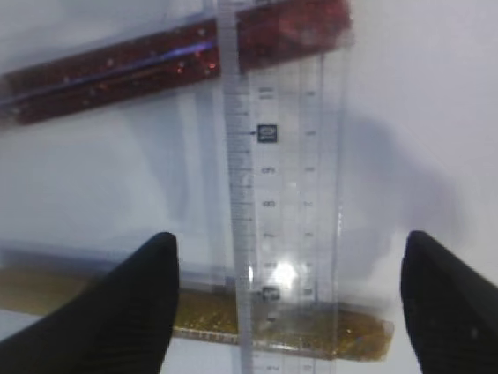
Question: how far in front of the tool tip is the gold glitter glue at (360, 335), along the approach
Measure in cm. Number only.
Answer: 0.7

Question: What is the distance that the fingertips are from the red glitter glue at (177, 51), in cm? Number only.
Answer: 6.3

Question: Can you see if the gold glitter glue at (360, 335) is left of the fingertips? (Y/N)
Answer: N

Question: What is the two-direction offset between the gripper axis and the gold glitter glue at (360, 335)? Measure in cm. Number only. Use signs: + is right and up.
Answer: 2.2, -3.2

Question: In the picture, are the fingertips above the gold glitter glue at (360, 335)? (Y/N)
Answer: Y

